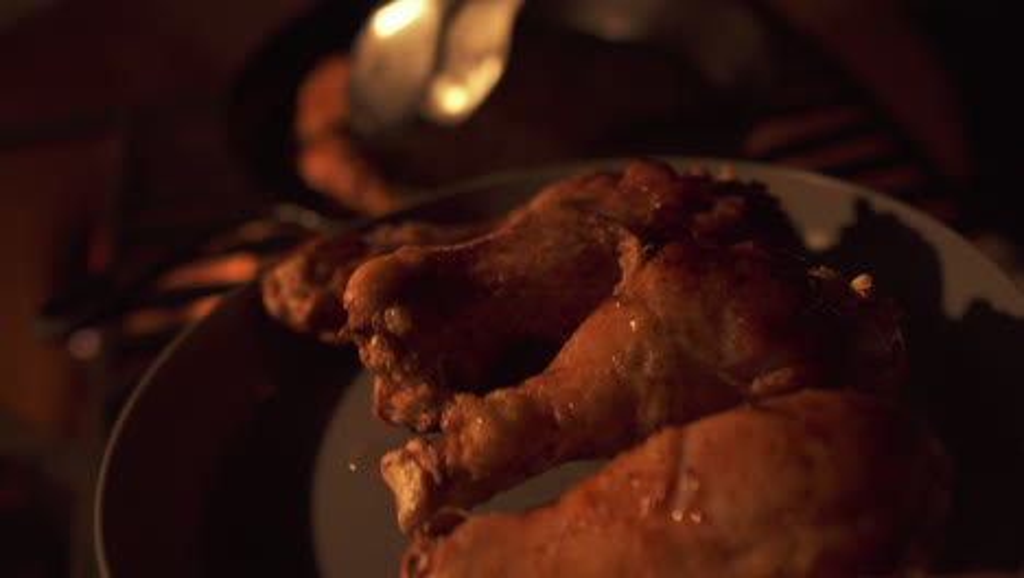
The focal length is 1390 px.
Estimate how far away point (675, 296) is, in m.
0.309
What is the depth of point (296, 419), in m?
0.368
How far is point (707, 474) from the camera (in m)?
0.284
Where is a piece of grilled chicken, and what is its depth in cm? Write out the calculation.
Position in the image: (657, 368)
Edges: (386, 478), (871, 290)
Size in pixels = √((871 − 386)² + (478 − 290)²) = 520 px
True size ≈ 11.5 cm
Distance = focal length × true size / size in pixels = 1390 × 11.5 / 520 = 30.7 cm
